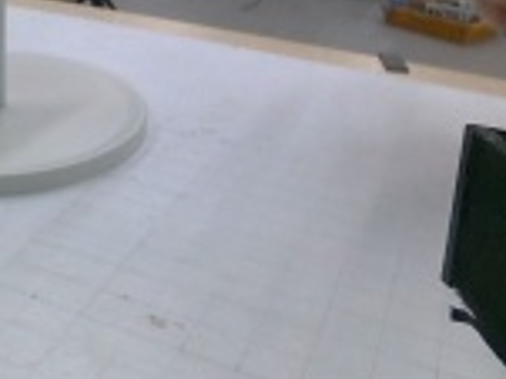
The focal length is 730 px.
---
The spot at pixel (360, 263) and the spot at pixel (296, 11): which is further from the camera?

spot at pixel (296, 11)

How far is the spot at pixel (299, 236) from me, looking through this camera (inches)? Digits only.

15.6

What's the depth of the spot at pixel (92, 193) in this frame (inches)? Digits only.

15.9

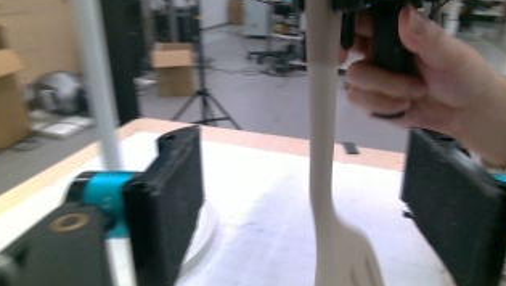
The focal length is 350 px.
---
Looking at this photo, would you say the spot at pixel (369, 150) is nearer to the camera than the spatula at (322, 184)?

No.

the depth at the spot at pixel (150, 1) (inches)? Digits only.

139.5

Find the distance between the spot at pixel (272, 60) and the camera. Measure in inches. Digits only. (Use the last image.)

151.0

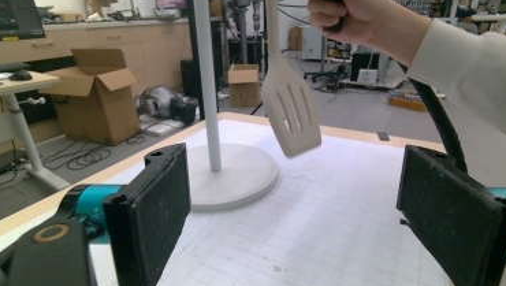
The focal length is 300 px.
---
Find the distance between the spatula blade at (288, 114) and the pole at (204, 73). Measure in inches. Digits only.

6.5

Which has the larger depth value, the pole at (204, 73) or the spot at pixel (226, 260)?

pole at (204, 73)

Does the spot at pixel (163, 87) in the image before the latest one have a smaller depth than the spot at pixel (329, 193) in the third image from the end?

No.

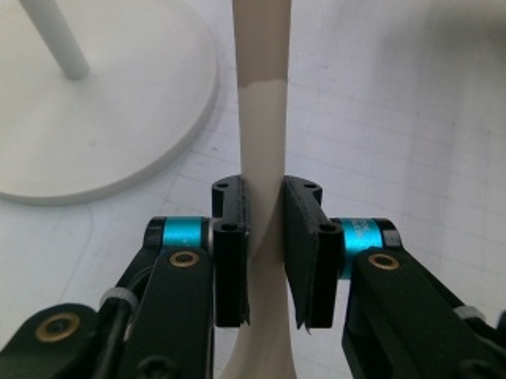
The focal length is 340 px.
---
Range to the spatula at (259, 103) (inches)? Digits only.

3.4

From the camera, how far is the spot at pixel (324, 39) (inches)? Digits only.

11.0

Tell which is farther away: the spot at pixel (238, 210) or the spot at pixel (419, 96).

spot at pixel (419, 96)

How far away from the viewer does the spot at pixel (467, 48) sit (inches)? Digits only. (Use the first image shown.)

122.9

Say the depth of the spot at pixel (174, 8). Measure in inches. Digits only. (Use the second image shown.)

140.4

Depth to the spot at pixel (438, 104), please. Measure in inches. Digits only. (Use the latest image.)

10.0

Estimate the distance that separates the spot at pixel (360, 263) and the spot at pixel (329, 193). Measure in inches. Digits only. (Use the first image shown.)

2.7

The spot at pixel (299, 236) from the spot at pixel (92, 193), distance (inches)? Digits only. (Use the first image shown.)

4.5

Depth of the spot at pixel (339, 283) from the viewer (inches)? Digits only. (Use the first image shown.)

14.3

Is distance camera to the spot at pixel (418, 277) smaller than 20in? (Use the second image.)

Yes.

